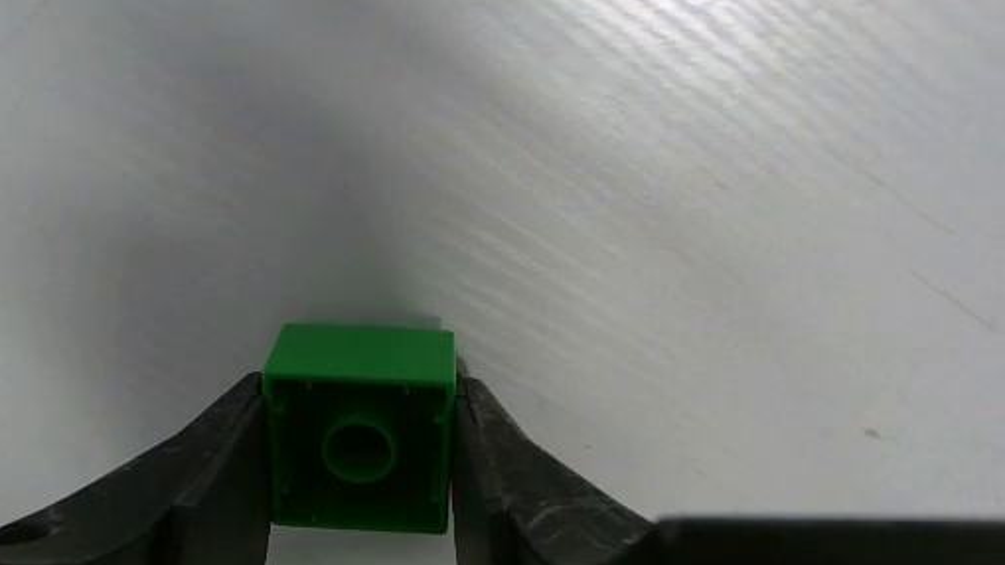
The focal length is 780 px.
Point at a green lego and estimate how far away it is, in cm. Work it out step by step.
Location: (360, 398)
Edges: (351, 528), (362, 327)
Span in pixels = √((362 − 351)² + (528 − 327)²) = 201 px
True span ≈ 3.6 cm
Depth = focal length × true span / span in pixels = 780 × 3.6 / 201 = 14.0 cm
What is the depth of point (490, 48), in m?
0.13
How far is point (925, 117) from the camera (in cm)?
12.8
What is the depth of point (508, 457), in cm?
10.0
